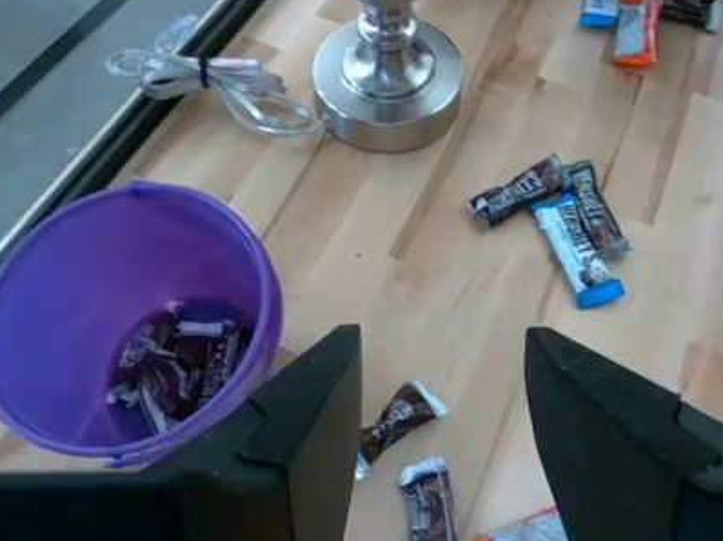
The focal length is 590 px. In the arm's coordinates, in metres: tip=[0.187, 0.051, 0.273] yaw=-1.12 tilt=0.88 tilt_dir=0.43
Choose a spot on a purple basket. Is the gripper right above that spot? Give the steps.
Purple basket: pixel (126, 316)
Spot straight below the gripper: (400, 518)
Offset right in the picture ≈ -0.185 m
Offset up in the picture ≈ 0.122 m
Picture right, in the arm's axes = (cos(yaw), sin(yaw)) = (cos(-1.12), sin(-1.12)) = (0.436, -0.900)
Picture up, in the arm's axes = (-sin(yaw), cos(yaw)) = (0.900, 0.436)
Move = offset right * picture right + offset up * picture up = -0.185 * (0.436, -0.900) + 0.122 * (0.900, 0.436) = (0.029, 0.220) m
New position = tip + move = (0.187, 0.051) + (0.029, 0.220) = (0.216, 0.271) m
Length of the move = sqrt(0.029^2 + 0.220^2) = 0.222 m
Lined up (within 0.02 m)? 0.222 >= 0.02, so no
